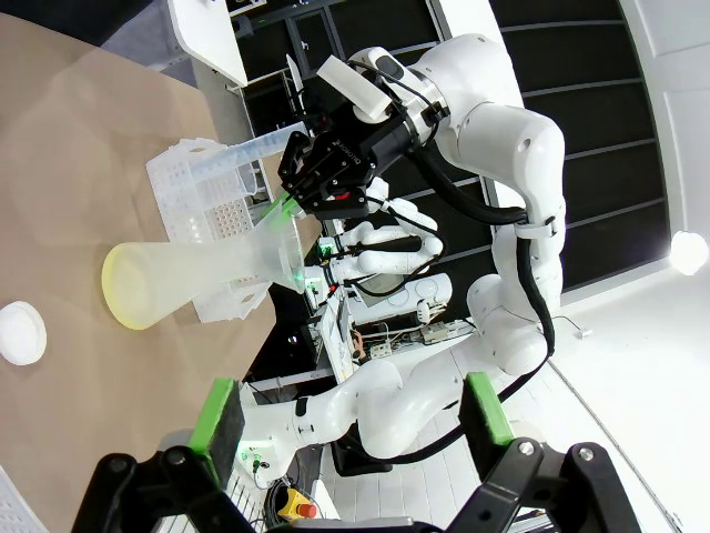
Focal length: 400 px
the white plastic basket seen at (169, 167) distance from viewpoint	53.6 cm
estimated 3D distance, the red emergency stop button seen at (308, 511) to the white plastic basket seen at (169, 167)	83.5 cm
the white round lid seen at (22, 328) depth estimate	25.3 cm
